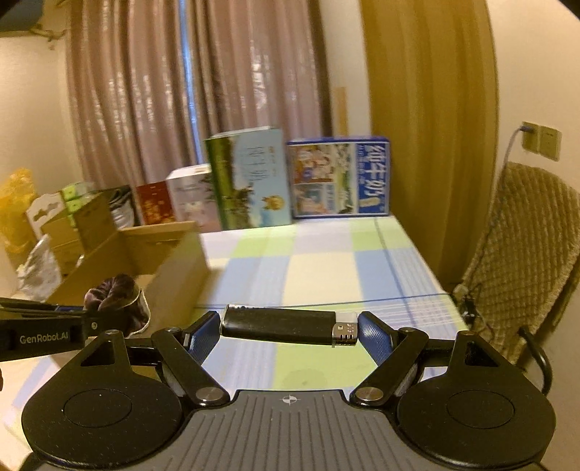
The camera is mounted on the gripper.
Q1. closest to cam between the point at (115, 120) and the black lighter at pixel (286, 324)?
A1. the black lighter at pixel (286, 324)

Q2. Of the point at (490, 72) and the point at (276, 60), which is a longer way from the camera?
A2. the point at (276, 60)

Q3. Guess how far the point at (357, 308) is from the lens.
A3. 45.6 cm

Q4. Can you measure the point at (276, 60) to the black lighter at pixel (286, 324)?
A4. 163.5 cm

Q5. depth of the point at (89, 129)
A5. 151.1 cm

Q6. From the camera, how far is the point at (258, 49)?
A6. 130.6 cm

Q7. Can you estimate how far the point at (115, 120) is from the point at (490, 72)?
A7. 206.1 cm

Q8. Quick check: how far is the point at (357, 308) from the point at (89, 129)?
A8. 213.9 cm

